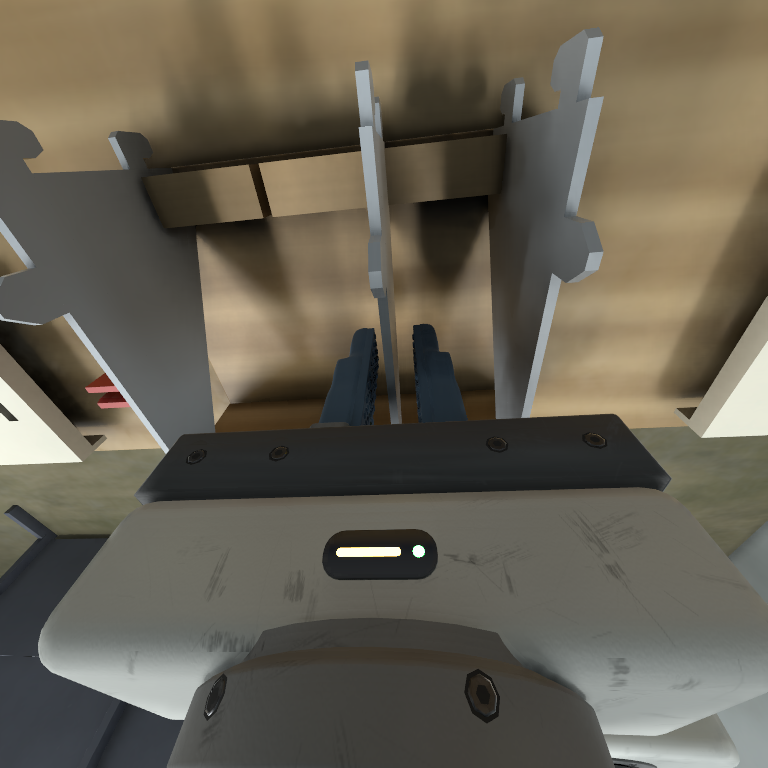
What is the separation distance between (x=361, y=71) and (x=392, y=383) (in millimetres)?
82

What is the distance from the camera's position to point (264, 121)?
14.0 centimetres

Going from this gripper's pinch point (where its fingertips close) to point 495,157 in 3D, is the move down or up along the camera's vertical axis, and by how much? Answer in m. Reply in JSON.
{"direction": "up", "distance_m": 0.066}

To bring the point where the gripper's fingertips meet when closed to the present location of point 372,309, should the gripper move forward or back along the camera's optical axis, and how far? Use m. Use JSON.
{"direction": "forward", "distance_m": 0.021}

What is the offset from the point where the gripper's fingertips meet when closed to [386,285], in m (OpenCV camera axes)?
(-0.005, -0.008, -0.070)

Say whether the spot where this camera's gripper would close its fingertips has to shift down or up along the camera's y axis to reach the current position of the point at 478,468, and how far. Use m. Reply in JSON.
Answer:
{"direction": "down", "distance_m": 0.039}

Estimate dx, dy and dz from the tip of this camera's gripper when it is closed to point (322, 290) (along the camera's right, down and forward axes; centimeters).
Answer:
(-4.1, -3.2, 1.5)

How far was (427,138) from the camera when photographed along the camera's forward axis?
5.38 inches

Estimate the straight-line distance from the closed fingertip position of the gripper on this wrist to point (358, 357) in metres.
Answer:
0.036

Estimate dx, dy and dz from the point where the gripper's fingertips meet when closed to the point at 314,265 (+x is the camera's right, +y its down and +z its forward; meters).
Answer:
(-0.043, -0.043, 0.007)

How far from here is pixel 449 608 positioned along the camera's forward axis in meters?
0.045

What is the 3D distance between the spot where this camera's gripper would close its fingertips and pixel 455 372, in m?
0.062

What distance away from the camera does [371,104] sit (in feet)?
0.241

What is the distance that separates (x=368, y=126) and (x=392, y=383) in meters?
0.072

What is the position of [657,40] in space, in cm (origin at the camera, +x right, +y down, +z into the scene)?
(10.6, -13.3, 12.2)

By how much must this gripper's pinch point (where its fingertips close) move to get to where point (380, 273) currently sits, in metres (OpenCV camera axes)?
(-0.007, -0.005, -0.088)

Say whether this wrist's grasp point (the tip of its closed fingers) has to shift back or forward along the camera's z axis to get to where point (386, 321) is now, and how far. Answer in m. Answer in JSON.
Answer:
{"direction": "back", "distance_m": 0.064}

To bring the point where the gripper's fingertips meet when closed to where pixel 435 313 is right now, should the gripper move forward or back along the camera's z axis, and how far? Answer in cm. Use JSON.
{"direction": "forward", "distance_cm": 2.1}

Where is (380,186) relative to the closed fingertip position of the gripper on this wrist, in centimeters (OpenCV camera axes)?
(-0.7, -3.6, -7.1)
